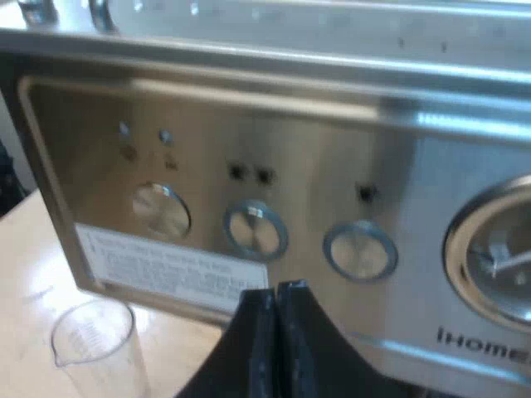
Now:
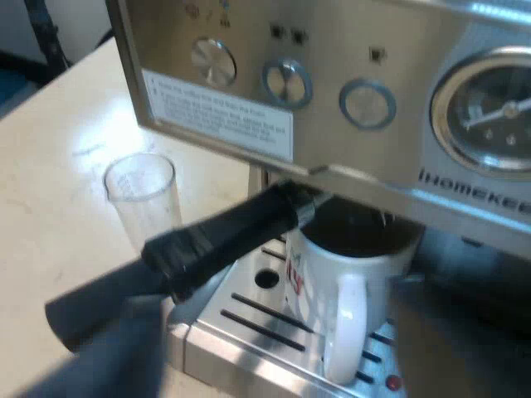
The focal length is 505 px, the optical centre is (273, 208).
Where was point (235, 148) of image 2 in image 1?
[197, 309]
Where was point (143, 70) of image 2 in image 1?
[76, 226]
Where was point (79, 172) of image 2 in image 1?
[30, 321]
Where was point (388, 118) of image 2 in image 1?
[389, 269]
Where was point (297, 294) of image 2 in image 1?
out of view
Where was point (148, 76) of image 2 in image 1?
[84, 232]
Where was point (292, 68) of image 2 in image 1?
[260, 213]
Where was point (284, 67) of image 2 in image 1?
[250, 212]
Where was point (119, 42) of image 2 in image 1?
[45, 195]
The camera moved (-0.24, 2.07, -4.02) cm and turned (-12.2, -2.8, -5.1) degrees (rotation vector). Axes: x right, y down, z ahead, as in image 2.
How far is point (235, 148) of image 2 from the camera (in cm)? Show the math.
In image 1: (197, 309)
Lens distortion: small
Corrected for the turn = (197, 309) rotated by (12.2, 2.8, 5.1) degrees = (220, 194)
Disparity in y = 194 - 148 = 46 px
Pixels from centre = 194 - 208 = -14 px
Depth = (focal length * move down - pixels from centre * move ahead) / disparity = (505 * 2.07 - (-14) * (-4.02)) / 46 = (1045.35 - 56.28) / 46 = 989.07 / 46 = 21.5 cm
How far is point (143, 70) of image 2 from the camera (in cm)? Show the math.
In image 1: (76, 226)
Lens distortion: small
Corrected for the turn = (76, 226) rotated by (12.2, 2.8, 5.1) degrees = (105, 102)
Disparity in x = 105 - 143 = -38 px
Pixels from centre = 105 - 273 = -168 px
Depth = (focal length * move right - pixels from centre * move ahead) / disparity = (505 * (-0.24) - (-168) * (-4.02)) / (-38) = (-121.2 - 675.36) / (-38) = -796.56 / (-38) = 21.0 cm
